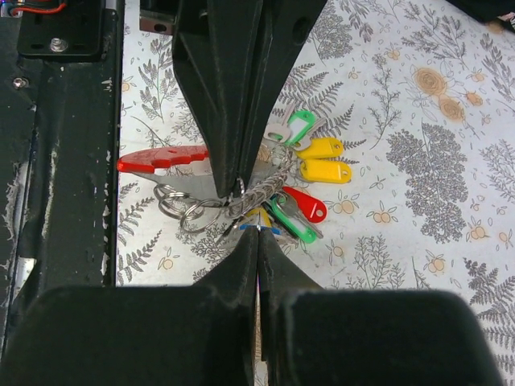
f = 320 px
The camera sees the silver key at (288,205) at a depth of 251 millimetres.
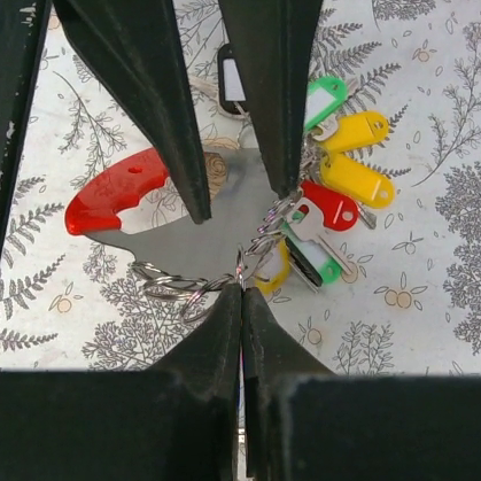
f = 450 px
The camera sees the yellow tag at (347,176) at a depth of 268 millimetres.
